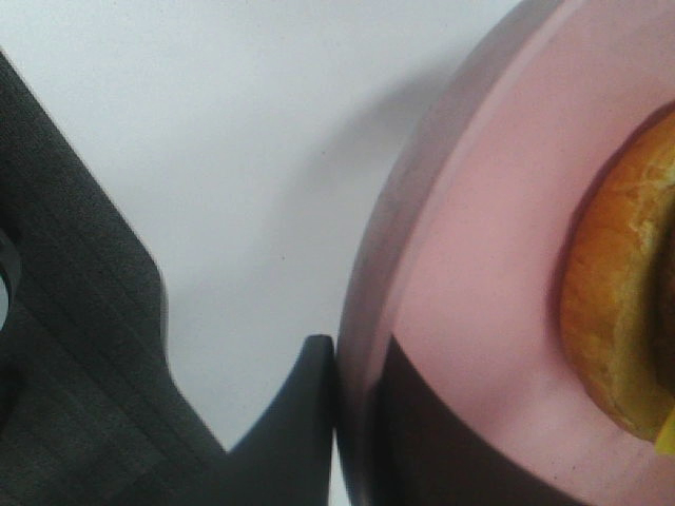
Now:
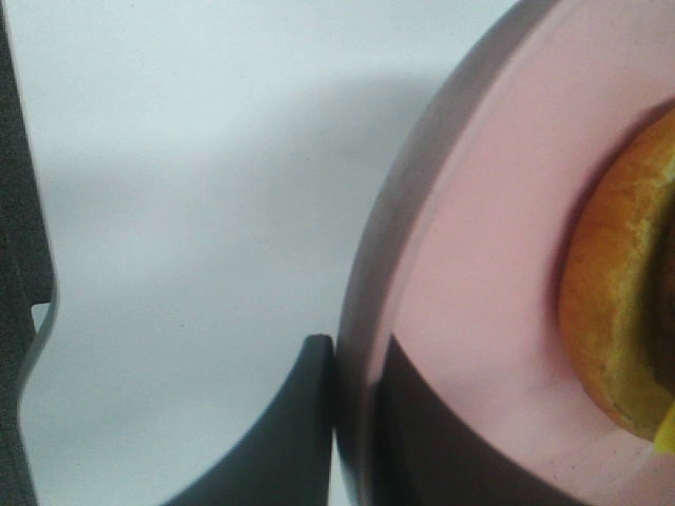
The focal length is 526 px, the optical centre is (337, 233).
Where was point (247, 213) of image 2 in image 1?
[292, 135]
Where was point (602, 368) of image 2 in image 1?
moved
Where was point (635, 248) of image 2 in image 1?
moved
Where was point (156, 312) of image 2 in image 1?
[245, 261]
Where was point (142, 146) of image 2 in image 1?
[163, 105]
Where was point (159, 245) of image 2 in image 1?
[220, 196]
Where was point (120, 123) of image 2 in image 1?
[133, 90]
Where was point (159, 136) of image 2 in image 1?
[175, 89]
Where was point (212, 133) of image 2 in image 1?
[224, 65]
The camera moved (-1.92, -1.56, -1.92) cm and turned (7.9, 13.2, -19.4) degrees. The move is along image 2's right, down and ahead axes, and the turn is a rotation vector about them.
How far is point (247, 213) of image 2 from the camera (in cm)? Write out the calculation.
Match in image 1: (292, 135)
Lens distortion: small
With the camera's turn undone = (292, 135) rotated by (-7.9, -13.2, 19.4) degrees = (194, 175)
Shift in x = 194 - 247 = -53 px
Pixels from centre = 194 - 337 = -143 px
Depth = (focal length · move right - pixels from centre · move ahead) / shift = (526 · (-1.92) - (-143) · (-1.92)) / (-53) = (-1009.92 - 274.56) / (-53) = -1284.48 / (-53) = 24.2 cm
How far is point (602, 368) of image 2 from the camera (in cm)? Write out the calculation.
Match in image 1: it moved, so can't triangulate
Estimated depth ≈ 13.8 cm
